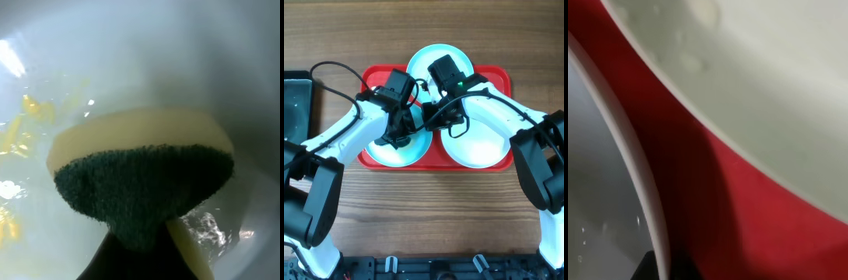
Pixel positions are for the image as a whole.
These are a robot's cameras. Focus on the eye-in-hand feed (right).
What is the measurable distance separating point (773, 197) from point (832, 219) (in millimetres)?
13

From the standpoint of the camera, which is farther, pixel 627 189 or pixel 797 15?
pixel 627 189

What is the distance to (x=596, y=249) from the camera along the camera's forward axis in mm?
99

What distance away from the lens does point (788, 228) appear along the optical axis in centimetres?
8.5

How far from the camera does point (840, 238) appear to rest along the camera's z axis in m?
0.083

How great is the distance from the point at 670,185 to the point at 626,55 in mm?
34

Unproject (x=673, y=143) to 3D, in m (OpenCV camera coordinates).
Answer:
(-0.009, 0.001, 0.088)

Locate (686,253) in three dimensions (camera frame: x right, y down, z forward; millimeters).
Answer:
(-5, 28, 88)

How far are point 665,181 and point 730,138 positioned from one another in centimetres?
2.5

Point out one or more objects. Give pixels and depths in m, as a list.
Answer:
- tray (761, 248): 0.088 m

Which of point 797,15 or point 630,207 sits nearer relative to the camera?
point 797,15

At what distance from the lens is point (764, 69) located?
7.4 centimetres

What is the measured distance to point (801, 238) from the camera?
8.5cm

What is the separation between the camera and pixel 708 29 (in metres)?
0.075

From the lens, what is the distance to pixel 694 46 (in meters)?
0.075

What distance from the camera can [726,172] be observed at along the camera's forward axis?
0.281ft
